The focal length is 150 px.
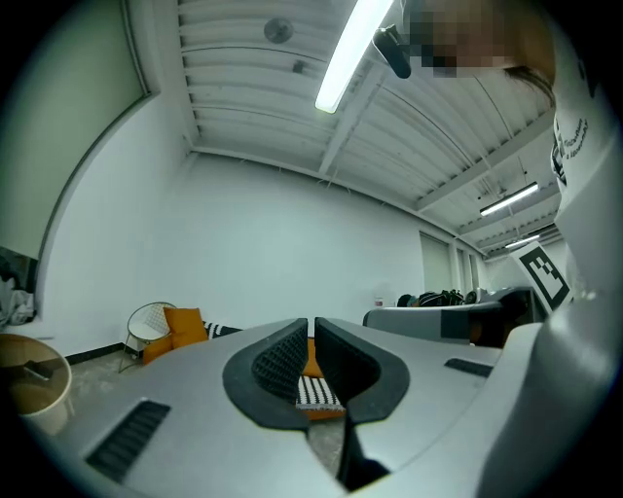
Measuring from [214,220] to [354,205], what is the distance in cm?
207.7

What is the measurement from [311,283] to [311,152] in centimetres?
183.2

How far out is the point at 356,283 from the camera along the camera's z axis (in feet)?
6.45

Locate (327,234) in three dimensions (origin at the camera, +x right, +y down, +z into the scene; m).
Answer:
(0.212, -0.184, 2.038)

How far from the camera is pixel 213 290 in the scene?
1.42m

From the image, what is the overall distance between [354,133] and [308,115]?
0.62m

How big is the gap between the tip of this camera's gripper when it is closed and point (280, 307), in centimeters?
165.7

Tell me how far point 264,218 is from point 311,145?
120.9 cm

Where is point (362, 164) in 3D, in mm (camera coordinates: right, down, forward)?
(768, -1276, 2017)

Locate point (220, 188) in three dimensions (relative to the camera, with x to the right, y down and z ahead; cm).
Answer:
(-125.5, -82.0, 174.5)

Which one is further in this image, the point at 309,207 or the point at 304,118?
the point at 309,207

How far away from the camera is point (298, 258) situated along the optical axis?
182.4 cm

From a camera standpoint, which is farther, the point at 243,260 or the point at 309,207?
the point at 309,207

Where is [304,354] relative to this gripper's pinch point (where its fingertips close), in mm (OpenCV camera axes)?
(-14, 27, -13)

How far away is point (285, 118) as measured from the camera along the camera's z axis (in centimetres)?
142.8

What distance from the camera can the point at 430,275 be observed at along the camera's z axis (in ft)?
8.82

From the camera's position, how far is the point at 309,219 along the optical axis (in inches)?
79.41

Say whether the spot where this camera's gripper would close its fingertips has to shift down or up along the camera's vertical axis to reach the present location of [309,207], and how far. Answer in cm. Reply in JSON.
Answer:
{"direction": "up", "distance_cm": 63.4}

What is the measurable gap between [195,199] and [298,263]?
5.279 ft

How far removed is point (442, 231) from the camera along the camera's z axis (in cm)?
310.6

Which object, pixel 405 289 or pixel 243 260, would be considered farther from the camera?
pixel 405 289

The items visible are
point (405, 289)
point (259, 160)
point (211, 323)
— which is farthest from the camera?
point (405, 289)

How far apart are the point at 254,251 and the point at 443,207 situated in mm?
3739

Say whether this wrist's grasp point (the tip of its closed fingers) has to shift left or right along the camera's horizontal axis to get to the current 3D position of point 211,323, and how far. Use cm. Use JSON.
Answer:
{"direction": "left", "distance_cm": 106.0}

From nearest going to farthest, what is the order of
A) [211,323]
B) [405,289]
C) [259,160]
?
[211,323] → [259,160] → [405,289]

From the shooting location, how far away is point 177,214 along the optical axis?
1.46 m

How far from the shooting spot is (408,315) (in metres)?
0.08
